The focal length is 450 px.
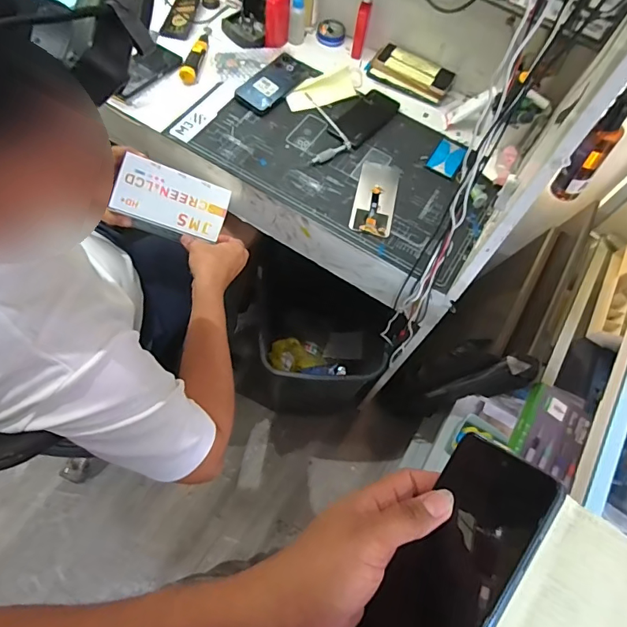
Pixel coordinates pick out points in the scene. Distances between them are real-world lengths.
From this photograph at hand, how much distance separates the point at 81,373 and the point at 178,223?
38.3 centimetres

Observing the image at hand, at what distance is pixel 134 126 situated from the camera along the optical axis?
2.777 ft

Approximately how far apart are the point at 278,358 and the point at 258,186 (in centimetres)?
65.6

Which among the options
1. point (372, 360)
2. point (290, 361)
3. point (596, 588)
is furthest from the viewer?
point (290, 361)

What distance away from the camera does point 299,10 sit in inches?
35.68

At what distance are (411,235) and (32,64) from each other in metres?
0.60

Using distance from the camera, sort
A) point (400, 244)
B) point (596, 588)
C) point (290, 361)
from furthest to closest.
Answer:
point (290, 361)
point (400, 244)
point (596, 588)

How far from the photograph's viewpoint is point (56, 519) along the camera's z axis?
1194 mm

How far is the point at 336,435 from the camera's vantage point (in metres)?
1.39

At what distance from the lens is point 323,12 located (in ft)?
3.17

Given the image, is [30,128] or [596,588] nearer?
[596,588]

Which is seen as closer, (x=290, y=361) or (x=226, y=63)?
(x=226, y=63)

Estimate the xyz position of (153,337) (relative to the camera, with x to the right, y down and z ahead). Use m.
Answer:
(-0.297, 0.044, 0.832)

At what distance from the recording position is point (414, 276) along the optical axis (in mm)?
746

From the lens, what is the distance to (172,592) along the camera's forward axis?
0.27 metres

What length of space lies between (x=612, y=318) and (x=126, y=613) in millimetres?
955

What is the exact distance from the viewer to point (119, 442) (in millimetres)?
477

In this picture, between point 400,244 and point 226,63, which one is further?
point 226,63

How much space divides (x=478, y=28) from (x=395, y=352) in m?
0.66

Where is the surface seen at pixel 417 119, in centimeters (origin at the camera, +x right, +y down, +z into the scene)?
(21.0, -39.0, 90.3)

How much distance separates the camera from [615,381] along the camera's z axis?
2.045 feet

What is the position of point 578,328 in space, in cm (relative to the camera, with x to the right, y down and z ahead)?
(54.9, 3.1, 93.2)

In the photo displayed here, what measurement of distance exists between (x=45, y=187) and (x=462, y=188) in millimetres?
495
